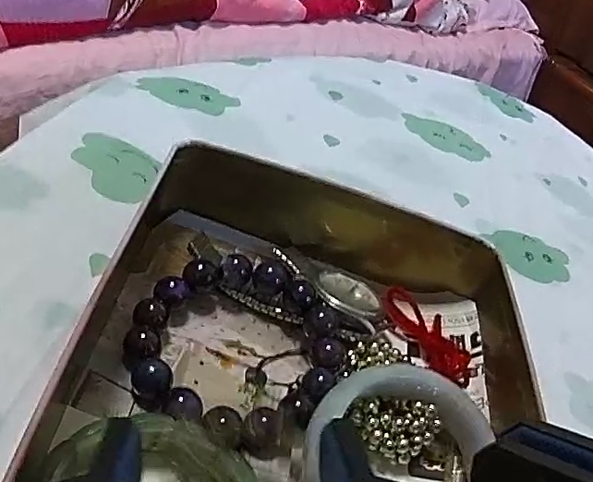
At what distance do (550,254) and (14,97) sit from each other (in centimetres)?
61.0

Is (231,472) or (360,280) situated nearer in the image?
(231,472)

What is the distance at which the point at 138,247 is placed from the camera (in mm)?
210

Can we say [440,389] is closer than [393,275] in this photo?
Yes

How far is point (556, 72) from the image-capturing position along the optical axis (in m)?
1.406

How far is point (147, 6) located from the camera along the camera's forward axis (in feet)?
2.491

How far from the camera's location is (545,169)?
0.418 metres

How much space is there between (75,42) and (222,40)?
23.7 cm

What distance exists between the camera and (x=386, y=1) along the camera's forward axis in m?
1.122

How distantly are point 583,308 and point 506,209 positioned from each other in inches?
3.38

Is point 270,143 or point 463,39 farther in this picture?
point 463,39

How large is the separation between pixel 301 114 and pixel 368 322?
7.39 inches

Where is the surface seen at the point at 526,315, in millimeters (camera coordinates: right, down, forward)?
(124, 37, 284)

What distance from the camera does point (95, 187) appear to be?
249 millimetres

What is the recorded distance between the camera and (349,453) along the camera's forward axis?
10.4 cm

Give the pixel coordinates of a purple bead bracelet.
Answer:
[212, 335]

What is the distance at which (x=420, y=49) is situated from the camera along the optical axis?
112.9 centimetres

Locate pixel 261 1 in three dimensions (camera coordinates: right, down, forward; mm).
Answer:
(-49, -406, 902)

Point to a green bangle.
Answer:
(212, 474)
